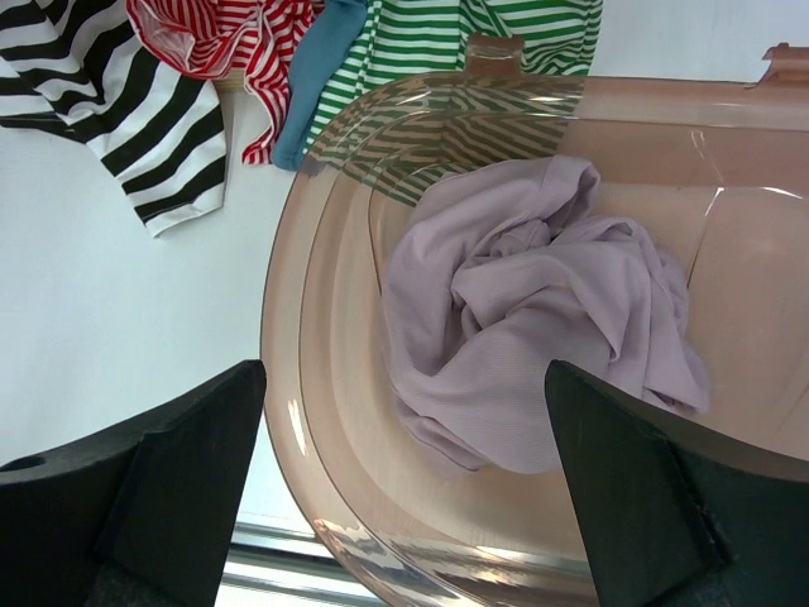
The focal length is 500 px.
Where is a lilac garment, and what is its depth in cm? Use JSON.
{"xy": [507, 281], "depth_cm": 32.3}
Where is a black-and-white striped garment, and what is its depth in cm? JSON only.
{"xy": [80, 81], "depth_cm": 42.9}
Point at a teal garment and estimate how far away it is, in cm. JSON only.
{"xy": [321, 53], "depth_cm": 38.4}
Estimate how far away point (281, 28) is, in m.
0.392
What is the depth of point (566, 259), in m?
0.318
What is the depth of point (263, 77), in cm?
40.6
